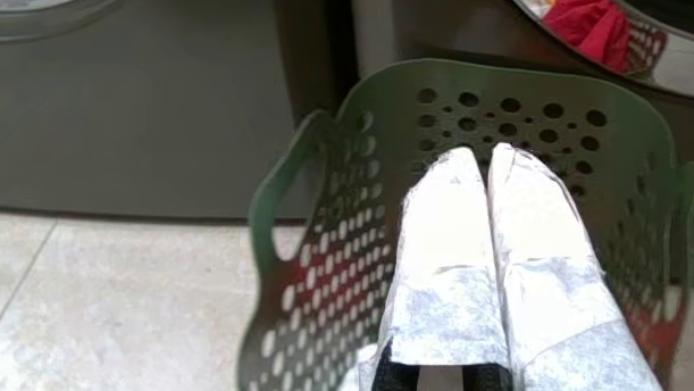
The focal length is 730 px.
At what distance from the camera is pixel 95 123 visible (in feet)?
2.759

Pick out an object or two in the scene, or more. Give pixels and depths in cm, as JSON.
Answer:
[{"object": "basket", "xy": [332, 241], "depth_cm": 62.9}]

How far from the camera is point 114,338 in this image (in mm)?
860

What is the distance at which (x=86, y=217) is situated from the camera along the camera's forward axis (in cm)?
98.2

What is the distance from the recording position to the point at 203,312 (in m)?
0.872

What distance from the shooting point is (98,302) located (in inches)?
35.23

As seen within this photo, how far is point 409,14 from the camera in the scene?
2.123 ft

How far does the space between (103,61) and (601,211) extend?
0.520 meters

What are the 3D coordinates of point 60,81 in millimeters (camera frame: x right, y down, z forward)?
(-295, -119, 801)

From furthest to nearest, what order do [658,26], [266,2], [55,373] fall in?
[55,373] → [266,2] → [658,26]

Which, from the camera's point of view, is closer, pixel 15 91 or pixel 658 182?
pixel 658 182

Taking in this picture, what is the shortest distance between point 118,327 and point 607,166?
22.32 inches

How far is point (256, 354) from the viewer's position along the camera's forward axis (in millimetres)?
503

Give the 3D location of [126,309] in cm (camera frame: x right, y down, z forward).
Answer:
(-25.2, 13.1, 88.4)

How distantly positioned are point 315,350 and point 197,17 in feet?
1.094

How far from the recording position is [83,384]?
824mm

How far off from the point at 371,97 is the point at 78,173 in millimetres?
420

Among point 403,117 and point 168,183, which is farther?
point 168,183
